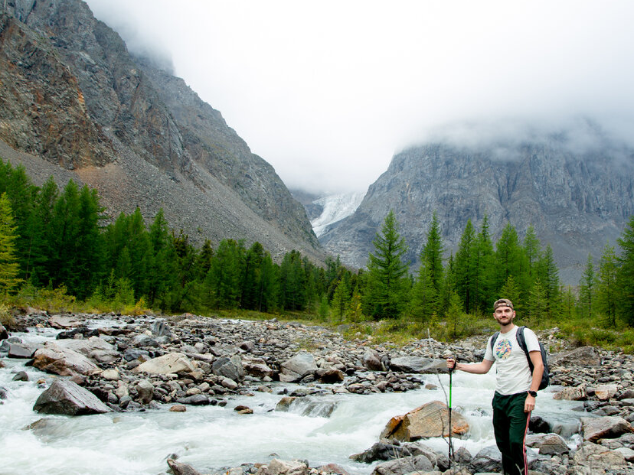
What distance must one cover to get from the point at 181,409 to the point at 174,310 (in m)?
42.7

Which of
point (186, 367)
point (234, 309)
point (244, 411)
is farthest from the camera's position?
point (234, 309)

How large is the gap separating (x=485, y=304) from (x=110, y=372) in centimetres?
3605

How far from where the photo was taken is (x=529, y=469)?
607 centimetres

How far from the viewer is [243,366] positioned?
15.6 m

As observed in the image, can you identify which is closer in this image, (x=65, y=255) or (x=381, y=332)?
(x=381, y=332)

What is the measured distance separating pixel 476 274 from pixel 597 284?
1523cm

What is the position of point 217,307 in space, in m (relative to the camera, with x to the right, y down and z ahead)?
(-14.05, 10.22, 63.17)

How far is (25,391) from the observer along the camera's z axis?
10.9 metres

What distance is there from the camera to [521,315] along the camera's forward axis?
1467 inches

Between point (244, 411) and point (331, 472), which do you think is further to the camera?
point (244, 411)

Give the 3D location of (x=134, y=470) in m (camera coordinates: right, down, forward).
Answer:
(-3.02, 3.90, 7.33)

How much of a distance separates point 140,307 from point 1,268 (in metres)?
13.8

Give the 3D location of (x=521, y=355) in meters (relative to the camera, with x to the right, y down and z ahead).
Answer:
(2.69, 1.56, 5.53)

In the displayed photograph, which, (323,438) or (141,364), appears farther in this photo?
(141,364)

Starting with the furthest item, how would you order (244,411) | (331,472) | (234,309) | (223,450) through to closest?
(234,309) > (244,411) > (223,450) > (331,472)

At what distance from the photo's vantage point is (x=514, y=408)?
214 inches

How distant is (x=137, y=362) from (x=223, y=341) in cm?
730

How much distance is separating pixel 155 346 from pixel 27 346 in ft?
13.6

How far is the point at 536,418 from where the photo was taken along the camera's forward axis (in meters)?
8.94

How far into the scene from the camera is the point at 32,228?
4156 cm

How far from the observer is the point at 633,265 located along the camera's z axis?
2764 cm

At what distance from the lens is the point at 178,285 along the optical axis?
52.0m
